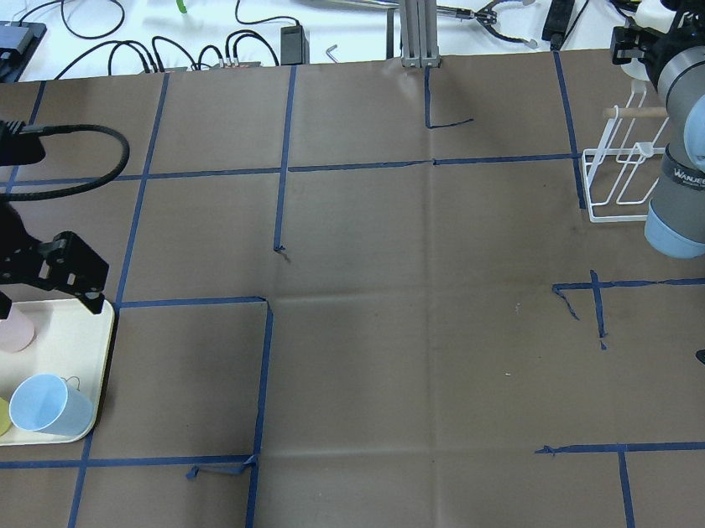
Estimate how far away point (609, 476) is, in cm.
76.4
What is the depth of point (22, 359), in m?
0.87
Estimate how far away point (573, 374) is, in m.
0.82
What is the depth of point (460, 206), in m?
0.94
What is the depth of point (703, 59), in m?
0.60
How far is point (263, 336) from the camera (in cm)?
86.8
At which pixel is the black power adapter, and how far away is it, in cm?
(294, 44), 121.0 cm
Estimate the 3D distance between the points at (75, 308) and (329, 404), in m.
0.43
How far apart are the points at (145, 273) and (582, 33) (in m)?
0.96
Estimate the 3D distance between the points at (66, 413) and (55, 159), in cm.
51.3
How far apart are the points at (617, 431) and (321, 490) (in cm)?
40.2
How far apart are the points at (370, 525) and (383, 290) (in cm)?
33.7
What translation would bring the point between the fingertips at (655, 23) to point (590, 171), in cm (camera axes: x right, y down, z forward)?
-4.3, 16.5, 14.5
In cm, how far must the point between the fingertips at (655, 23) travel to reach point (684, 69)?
22.6
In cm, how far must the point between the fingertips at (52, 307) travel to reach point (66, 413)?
25.4
